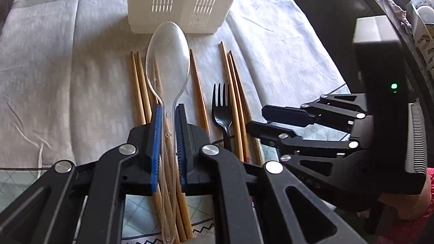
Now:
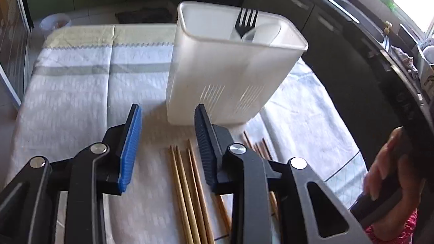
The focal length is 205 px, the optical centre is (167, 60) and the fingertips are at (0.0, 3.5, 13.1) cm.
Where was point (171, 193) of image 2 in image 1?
[130, 99]
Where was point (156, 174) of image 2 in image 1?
[116, 80]
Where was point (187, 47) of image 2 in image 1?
out of view
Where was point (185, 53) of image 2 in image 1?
out of view
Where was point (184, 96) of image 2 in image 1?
out of view
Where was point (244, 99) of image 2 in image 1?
[202, 0]
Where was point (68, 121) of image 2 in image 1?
[39, 40]
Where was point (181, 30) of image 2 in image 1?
out of view
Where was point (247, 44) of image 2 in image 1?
out of view
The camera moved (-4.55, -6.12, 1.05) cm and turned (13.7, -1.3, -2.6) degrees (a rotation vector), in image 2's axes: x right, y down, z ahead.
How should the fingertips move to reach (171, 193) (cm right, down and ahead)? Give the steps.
Match in image 1: (130, 99)
Lens distortion: too large to triangulate
Depth by eye ~ 20.7 cm
Right of the camera ~ 0.5 cm
Down from the camera ~ 15.8 cm
Offset = (right, down, depth) - fingertips = (0.5, 15.8, 20.7) - (0.0, 3.5, 13.1) = (0.5, 12.3, 7.6) cm
Is that point where the fingertips would close? no
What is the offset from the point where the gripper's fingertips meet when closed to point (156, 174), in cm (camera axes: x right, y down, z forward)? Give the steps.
Match in image 1: (116, 80)
Lens distortion: too large to triangulate
Depth by eye ~ 22.4 cm
Right of the camera ~ -1.3 cm
Down from the camera ~ 14.0 cm
Offset = (right, down, depth) - fingertips = (-1.3, 14.0, 22.4) - (0.0, 3.5, 13.1) = (-1.3, 10.5, 9.3) cm
Is that point where the fingertips would close? no
